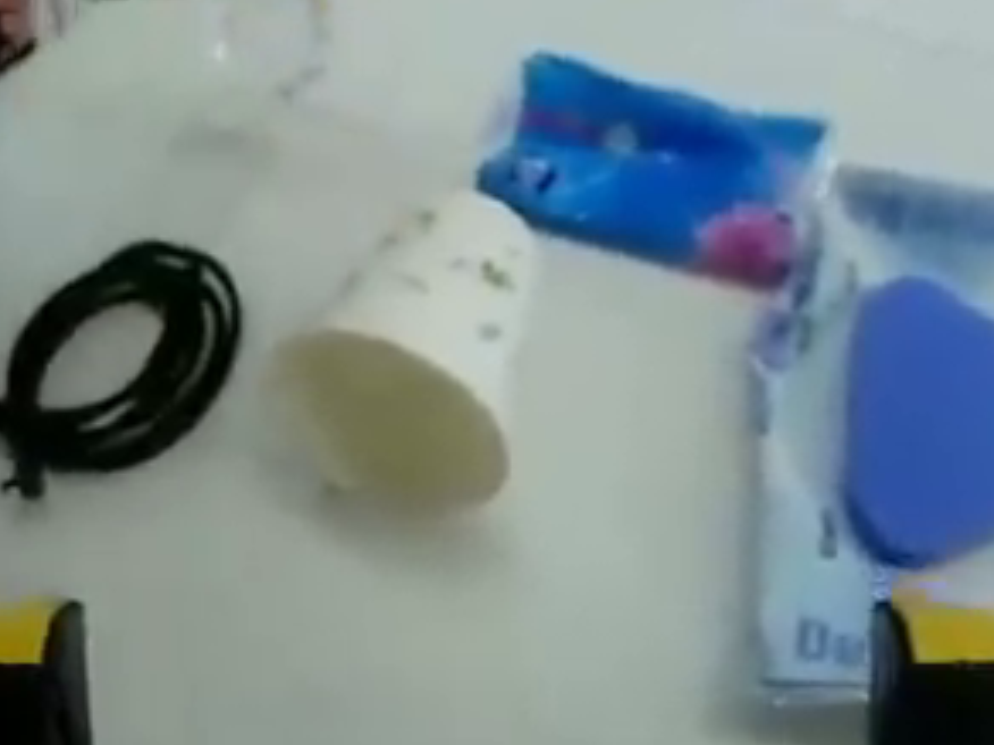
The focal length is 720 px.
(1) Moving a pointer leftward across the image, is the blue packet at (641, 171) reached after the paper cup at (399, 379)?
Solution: No.
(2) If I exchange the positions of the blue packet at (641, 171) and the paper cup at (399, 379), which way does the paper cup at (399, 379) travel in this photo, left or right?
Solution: Right.
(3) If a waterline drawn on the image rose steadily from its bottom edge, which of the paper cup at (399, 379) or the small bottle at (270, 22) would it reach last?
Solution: The small bottle.
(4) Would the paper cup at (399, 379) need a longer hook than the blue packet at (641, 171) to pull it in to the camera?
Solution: No.
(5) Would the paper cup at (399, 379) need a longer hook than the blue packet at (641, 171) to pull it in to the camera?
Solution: No.
